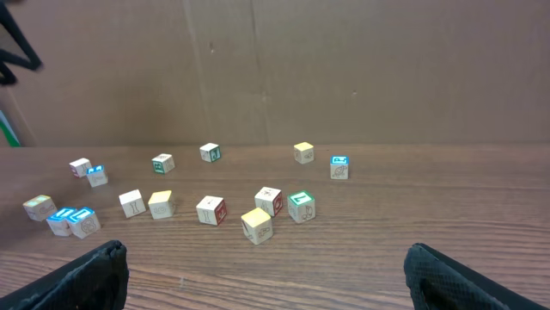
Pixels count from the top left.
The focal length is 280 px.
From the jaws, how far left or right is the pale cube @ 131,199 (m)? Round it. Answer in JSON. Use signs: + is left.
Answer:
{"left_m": 0.23}
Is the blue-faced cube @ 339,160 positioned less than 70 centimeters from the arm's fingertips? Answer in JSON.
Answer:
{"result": true}
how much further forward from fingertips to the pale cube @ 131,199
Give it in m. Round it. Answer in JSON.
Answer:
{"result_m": 0.30}
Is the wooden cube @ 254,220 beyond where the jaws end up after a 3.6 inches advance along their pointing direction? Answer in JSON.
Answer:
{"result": true}
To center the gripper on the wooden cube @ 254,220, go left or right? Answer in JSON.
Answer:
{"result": "left"}
